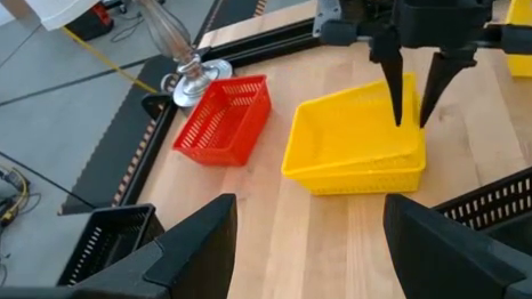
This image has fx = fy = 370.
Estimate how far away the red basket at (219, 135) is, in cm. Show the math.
True size ≈ 15.7 cm
Edges: (204, 163), (247, 78)
Size in the image = √((247 - 204)² + (163 - 78)²) = 95 px
Distance from the camera = focal length · true size / size in the image = 370 · 15.7 / 95 = 61.1 cm
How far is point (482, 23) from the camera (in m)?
0.26
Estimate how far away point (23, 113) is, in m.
3.44
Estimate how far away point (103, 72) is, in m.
3.30
